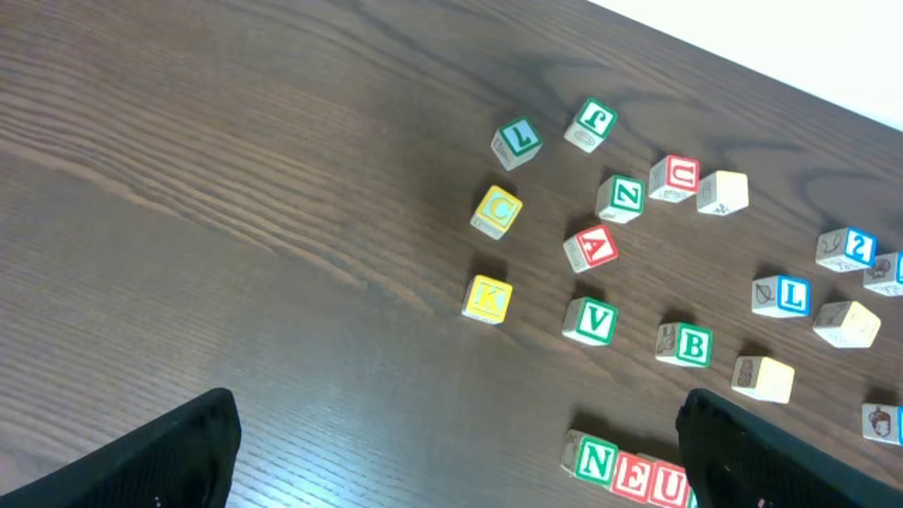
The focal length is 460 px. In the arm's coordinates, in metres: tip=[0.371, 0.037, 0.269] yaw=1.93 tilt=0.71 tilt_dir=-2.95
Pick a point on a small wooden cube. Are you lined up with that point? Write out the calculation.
Small wooden cube: pixel (764, 376)
Going straight down, the gripper lands at: (400, 379)
Error right in the picture ≈ 0.290 m
Error up in the picture ≈ 0.005 m
Picture right, in the arm's axes = (cos(yaw), sin(yaw)) = (cos(1.93), sin(1.93)) = (-0.352, 0.936)
Picture up, in the arm's axes = (-sin(yaw), cos(yaw)) = (-0.936, -0.352)
Move = error right * picture right + error up * picture up = 0.290 * (-0.352, 0.936) + 0.005 * (-0.936, -0.352) = (-0.107, 0.270) m
Target = tip + move = (0.371, 0.037) + (-0.107, 0.270) = (0.264, 0.307) m
Length of the move = sqrt((-0.107)^2 + 0.270^2) = 0.290 m
Lined up (within 0.02 m)? 0.290 >= 0.02, so no
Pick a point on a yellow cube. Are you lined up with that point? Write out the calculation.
Yellow cube: pixel (487, 298)
Going straight down, the gripper lands at: (400, 379)
Error right in the picture ≈ 0.062 m
Error up in the picture ≈ 0.061 m
Picture right, in the arm's axes = (cos(yaw), sin(yaw)) = (cos(1.93), sin(1.93)) = (-0.352, 0.936)
Picture up, in the arm's axes = (-sin(yaw), cos(yaw)) = (-0.936, -0.352)
Move = error right * picture right + error up * picture up = 0.062 * (-0.352, 0.936) + 0.061 * (-0.936, -0.352) = (-0.079, 0.037) m
Target = tip + move = (0.371, 0.037) + (-0.079, 0.037) = (0.292, 0.074) m
Length of the move = sqrt((-0.079)^2 + 0.037^2) = 0.087 m
Lined up (within 0.02 m)? 0.087 >= 0.02, so no
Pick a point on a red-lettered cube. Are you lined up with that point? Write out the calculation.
Red-lettered cube: pixel (631, 484)
Going straight down, the gripper lands at: (400, 379)
Error right in the picture ≈ 0.171 m
Error up in the picture ≈ -0.074 m
Picture right, in the arm's axes = (cos(yaw), sin(yaw)) = (cos(1.93), sin(1.93)) = (-0.352, 0.936)
Picture up, in the arm's axes = (-sin(yaw), cos(yaw)) = (-0.936, -0.352)
Move = error right * picture right + error up * picture up = 0.171 * (-0.352, 0.936) + (-0.074) * (-0.936, -0.352) = (0.009, 0.186) m
Target = tip + move = (0.371, 0.037) + (0.009, 0.186) = (0.380, 0.223) m
Length of the move = sqrt(0.009^2 + 0.186^2) = 0.186 m
Lined up (within 0.02 m)? 0.186 >= 0.02, so no
